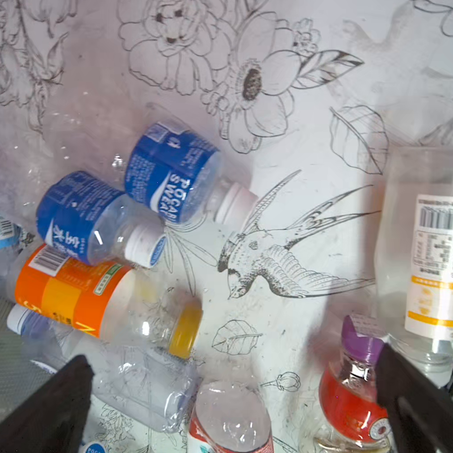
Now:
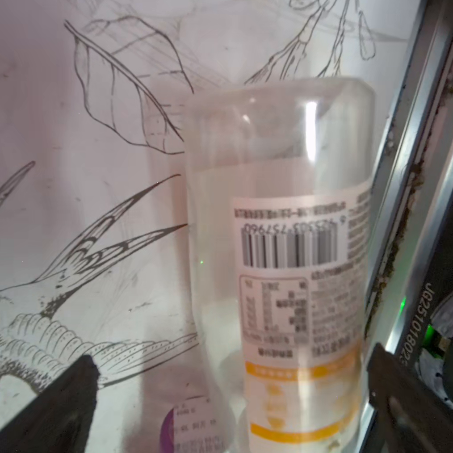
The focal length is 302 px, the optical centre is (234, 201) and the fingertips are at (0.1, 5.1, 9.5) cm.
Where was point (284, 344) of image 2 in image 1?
[435, 267]
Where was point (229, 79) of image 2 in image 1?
[410, 137]
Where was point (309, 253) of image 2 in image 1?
out of view
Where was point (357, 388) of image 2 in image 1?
out of view
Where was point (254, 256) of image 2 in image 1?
[426, 222]
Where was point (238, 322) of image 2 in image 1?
[409, 255]
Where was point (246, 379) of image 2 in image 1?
[409, 286]
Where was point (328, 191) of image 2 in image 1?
out of view
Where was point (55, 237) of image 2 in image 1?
[301, 208]
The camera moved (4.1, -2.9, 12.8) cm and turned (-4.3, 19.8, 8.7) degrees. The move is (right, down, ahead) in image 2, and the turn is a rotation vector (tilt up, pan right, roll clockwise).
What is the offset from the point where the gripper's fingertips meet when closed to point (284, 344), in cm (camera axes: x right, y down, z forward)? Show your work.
In image 1: (435, 267)
Lens distortion: small
Without the rotation = (435, 267) rotated by (4.3, -19.8, -8.7) degrees = (312, 217)
Shift in y = 217 − 344 = -127 px
Pixels from centre = 217 − 201 = 16 px
Depth = (focal length × move down − pixels from centre × move ahead) ÷ shift = (302 × (-2.9) − 16 × 12.8) ÷ (-127) = (-875.8 − 204.8) ÷ (-127) = -1080.6 ÷ (-127) = 8.5 cm
Right of the camera ≈ 1.4 cm
Down from the camera ≈ 3.8 cm
From the fingertips = (right, down, depth) − fingertips = (1.4, 3.8, 8.5) − (0.1, 5.1, 9.5) = (1.3, -1.3, -1.0) cm
Would the fingertips close on that exact spot? maybe
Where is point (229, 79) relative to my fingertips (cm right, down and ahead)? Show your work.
In image 1: (410, 137)
Lens distortion: small
Without the rotation = (410, 137) rotated by (4.3, -19.8, -8.7) degrees = (280, 106)
Shift in x = 280 − 229 = 51 px
Pixels from centre = 280 − 234 = 46 px
Depth = (focal length × move right − pixels from centre × move ahead) ÷ shift = (302 × 4.1 − 46 × 12.8) ÷ 51 = (1238.2 − 588.8) ÷ 51 = 649.4 ÷ 51 = 12.7 cm
Right of the camera ≈ -0.2 cm
Down from the camera ≈ -4.8 cm
From the fingertips = (right, down, depth) − fingertips = (-0.2, -4.8, 12.7) − (0.1, 5.1, 9.5) = (-0.3, -9.9, 3.2) cm
Would the fingertips close on that exact spot? no
